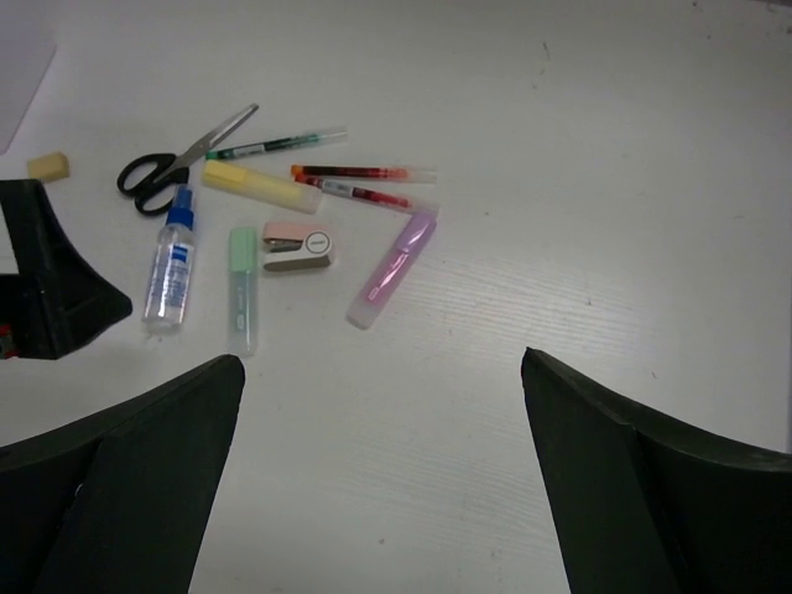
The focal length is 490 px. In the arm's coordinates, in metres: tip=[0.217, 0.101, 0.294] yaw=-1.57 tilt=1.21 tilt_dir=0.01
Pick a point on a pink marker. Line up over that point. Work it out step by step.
Pink marker: pixel (369, 302)
Spot straight below the gripper: (397, 431)
Offset right in the picture ≈ -0.025 m
Offset up in the picture ≈ 0.111 m
Picture right, in the arm's axes = (cos(yaw), sin(yaw)) = (cos(-1.57), sin(-1.57)) = (0.001, -1.000)
Picture up, in the arm's axes = (-sin(yaw), cos(yaw)) = (1.000, 0.001)
Move = offset right · picture right + offset up · picture up = -0.025 · (0.001, -1.000) + 0.111 · (1.000, 0.001) = (0.111, 0.025) m
New position = tip + move = (0.217, 0.101) + (0.111, 0.025) = (0.328, 0.126) m
Distance to move = √(0.111² + 0.025²) = 0.114 m
Lined up before the move (within 0.02 m)? 0.114 ≥ 0.02, so no
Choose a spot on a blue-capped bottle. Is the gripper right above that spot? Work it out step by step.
Blue-capped bottle: pixel (166, 297)
Spot straight below the gripper: (397, 431)
Offset right in the picture ≈ -0.203 m
Offset up in the picture ≈ 0.112 m
Picture right, in the arm's axes = (cos(yaw), sin(yaw)) = (cos(-1.57), sin(-1.57)) = (0.001, -1.000)
Picture up, in the arm's axes = (-sin(yaw), cos(yaw)) = (1.000, 0.001)
Move = offset right · picture right + offset up · picture up = -0.203 · (0.001, -1.000) + 0.112 · (1.000, 0.001) = (0.112, 0.203) m
New position = tip + move = (0.217, 0.101) + (0.112, 0.203) = (0.329, 0.304) m
Distance to move = √(0.112² + 0.203²) = 0.232 m
Lined up (within 0.02 m)? 0.232 ≥ 0.02, so no
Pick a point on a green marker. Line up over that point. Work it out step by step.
Green marker: pixel (334, 135)
Spot straight below the gripper: (397, 431)
Offset right in the picture ≈ -0.061 m
Offset up in the picture ≈ 0.284 m
Picture right, in the arm's axes = (cos(yaw), sin(yaw)) = (cos(-1.57), sin(-1.57)) = (0.001, -1.000)
Picture up, in the arm's axes = (-sin(yaw), cos(yaw)) = (1.000, 0.001)
Move = offset right · picture right + offset up · picture up = -0.061 · (0.001, -1.000) + 0.284 · (1.000, 0.001) = (0.284, 0.061) m
New position = tip + move = (0.217, 0.101) + (0.284, 0.061) = (0.501, 0.162) m
Distance to move = √(0.284² + 0.061²) = 0.290 m
Lined up before the move (within 0.02 m)? 0.290 ≥ 0.02, so no
